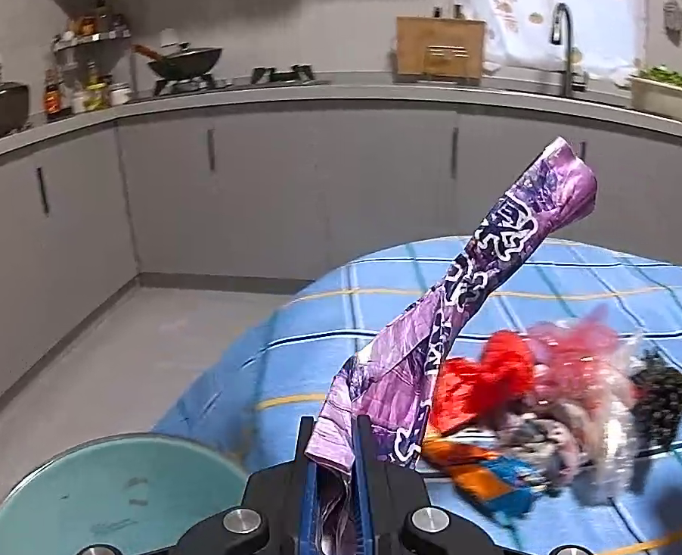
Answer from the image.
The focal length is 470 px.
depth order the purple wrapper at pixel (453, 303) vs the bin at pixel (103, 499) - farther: bin
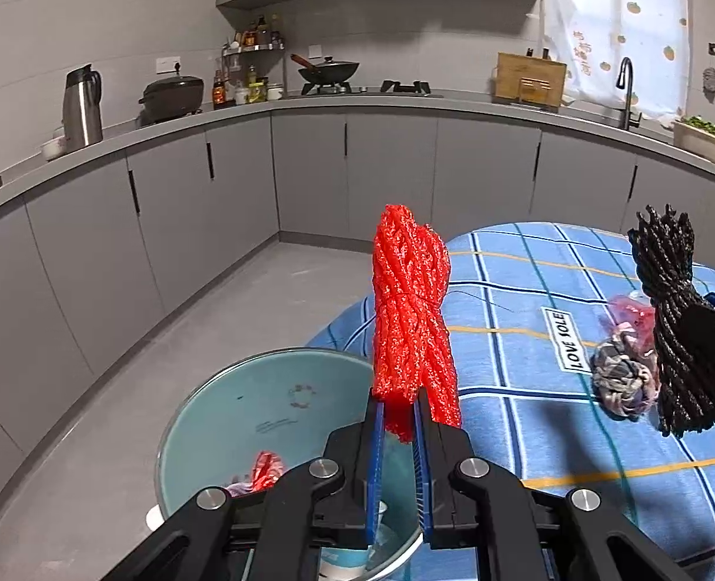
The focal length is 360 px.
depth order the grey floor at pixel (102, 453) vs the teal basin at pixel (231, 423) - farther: grey floor
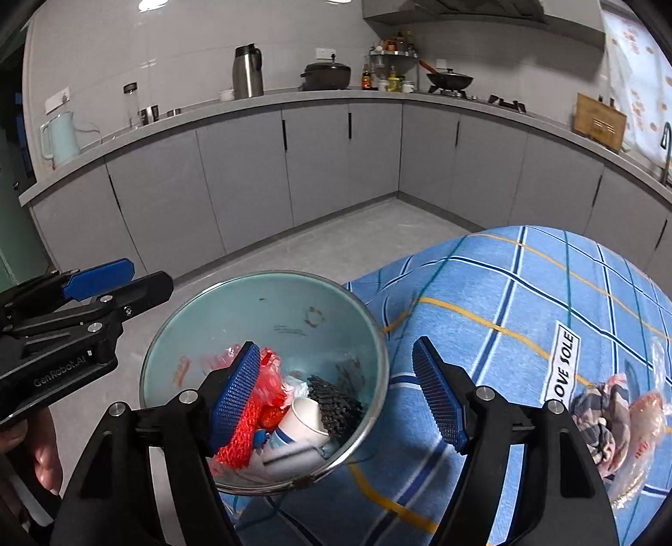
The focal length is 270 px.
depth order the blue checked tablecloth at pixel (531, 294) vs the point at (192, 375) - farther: point at (192, 375)
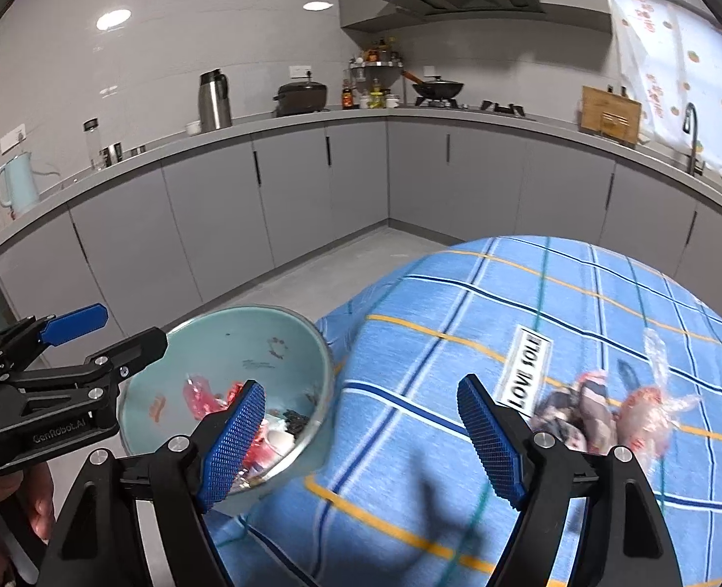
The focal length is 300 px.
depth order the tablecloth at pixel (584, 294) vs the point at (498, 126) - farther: point at (498, 126)
